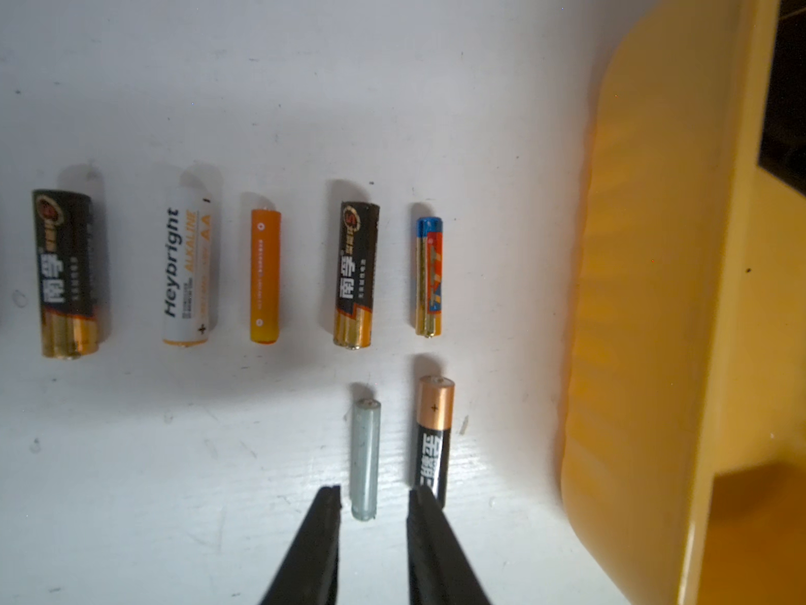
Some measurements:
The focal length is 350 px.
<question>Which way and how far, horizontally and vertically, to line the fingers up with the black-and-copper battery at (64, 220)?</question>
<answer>left: 9.5 centimeters, then up: 6.2 centimeters</answer>
